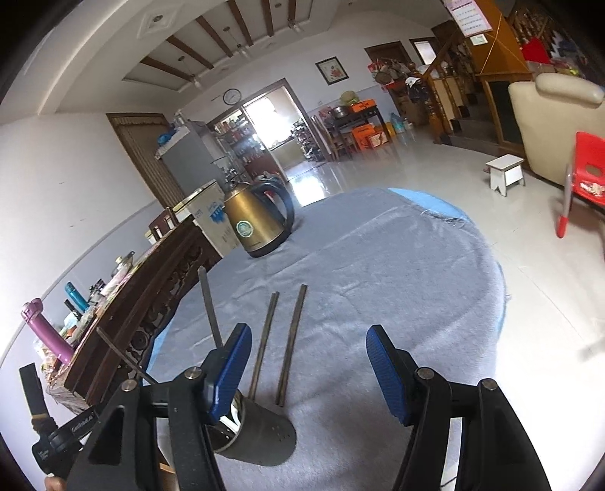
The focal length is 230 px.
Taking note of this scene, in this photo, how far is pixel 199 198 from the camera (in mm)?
1994

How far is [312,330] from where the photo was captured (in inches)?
14.14

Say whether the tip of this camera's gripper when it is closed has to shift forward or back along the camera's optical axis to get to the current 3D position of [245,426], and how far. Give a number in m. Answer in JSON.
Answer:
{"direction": "forward", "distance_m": 0.038}

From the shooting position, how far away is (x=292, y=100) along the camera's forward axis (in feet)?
12.31

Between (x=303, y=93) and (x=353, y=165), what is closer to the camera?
(x=353, y=165)

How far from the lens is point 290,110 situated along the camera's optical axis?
4.00 m

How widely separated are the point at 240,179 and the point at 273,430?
12.210 feet

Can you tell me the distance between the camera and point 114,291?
2.047ft

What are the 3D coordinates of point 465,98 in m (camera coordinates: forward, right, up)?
(1.959, 2.153, 2.282)

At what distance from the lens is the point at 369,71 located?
3375 millimetres

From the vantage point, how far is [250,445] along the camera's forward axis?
16.7 centimetres

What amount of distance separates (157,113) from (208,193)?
8.114 ft

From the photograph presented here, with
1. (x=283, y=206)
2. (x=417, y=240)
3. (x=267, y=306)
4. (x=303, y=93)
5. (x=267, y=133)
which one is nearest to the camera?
(x=417, y=240)

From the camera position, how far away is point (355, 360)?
0.918 ft

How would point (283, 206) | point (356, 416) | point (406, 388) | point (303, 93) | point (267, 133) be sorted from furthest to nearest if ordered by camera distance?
point (267, 133), point (303, 93), point (283, 206), point (356, 416), point (406, 388)

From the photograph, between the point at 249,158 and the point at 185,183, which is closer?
the point at 185,183

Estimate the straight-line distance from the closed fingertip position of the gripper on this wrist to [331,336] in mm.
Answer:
216

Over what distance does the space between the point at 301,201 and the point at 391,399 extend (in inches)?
122.96

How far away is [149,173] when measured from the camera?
2.24 meters

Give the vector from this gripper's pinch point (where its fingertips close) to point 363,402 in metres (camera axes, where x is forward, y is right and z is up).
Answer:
(0.099, 0.064, -0.120)

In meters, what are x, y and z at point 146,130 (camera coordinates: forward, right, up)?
(2.367, -2.346, 2.002)

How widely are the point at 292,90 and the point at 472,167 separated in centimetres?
368.5

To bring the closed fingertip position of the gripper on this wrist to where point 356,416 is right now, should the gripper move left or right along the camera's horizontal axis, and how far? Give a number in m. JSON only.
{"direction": "right", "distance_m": 0.055}

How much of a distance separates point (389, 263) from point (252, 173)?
4.59 meters

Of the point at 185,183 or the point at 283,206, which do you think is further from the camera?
the point at 185,183

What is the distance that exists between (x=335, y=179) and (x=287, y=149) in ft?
6.93

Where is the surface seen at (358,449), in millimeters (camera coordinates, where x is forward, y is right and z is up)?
(184, 54, -193)
